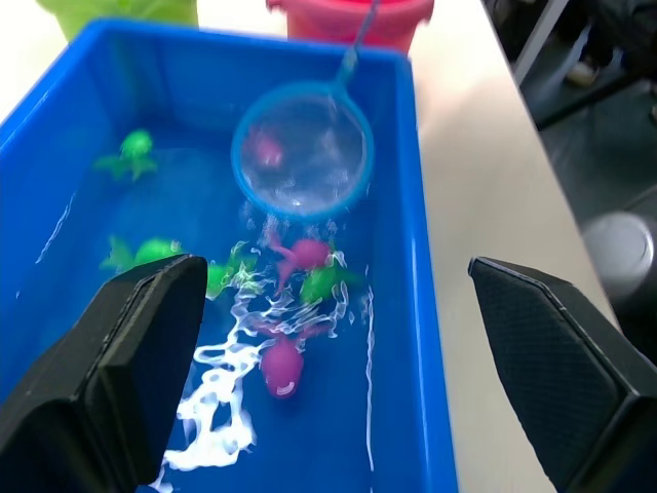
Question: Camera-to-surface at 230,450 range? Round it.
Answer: 16 centimeters

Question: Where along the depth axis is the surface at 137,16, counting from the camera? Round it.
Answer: 25 centimeters

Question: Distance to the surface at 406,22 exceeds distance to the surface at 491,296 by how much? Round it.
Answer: 17 centimeters

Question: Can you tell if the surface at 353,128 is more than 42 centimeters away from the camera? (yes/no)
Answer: no

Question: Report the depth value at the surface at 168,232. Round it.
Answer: 22 centimeters

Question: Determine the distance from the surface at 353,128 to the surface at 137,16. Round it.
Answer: 17 centimeters

